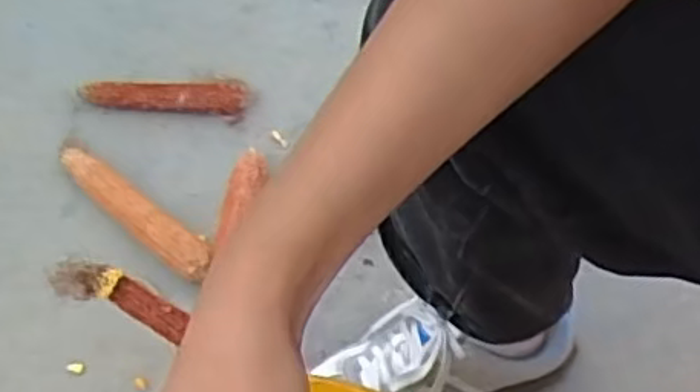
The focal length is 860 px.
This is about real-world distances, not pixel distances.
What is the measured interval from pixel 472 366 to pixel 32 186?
483 millimetres

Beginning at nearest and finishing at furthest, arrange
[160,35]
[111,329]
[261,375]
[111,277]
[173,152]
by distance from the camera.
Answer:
1. [261,375]
2. [111,277]
3. [111,329]
4. [173,152]
5. [160,35]

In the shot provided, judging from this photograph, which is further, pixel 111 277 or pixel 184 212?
pixel 184 212

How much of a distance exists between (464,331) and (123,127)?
17.41 inches

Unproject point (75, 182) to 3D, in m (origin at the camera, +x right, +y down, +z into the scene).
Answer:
(-0.273, -0.013, 0.869)

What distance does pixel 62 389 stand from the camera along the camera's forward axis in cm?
76.9

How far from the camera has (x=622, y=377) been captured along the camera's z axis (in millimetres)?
741

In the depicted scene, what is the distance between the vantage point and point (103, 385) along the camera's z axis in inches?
30.42

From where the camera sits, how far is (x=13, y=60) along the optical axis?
95.0 cm

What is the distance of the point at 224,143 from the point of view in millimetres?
886

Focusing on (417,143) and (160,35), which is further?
(160,35)

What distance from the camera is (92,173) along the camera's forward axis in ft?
2.770

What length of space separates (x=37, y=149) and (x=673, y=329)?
642mm

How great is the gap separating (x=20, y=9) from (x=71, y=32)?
0.253ft

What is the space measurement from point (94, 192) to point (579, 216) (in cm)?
56.7

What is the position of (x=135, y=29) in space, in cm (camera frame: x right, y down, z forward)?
(-24.0, -18.6, 97.3)

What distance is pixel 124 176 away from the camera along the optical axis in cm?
88.1

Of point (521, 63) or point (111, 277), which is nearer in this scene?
point (521, 63)

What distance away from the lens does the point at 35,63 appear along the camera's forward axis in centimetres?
94.2

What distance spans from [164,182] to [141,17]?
22.8 cm

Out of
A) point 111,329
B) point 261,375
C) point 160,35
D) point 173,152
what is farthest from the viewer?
point 160,35

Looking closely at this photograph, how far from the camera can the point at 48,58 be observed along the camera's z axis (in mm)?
941

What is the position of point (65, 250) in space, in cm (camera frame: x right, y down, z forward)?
(-27.5, 5.2, 84.3)
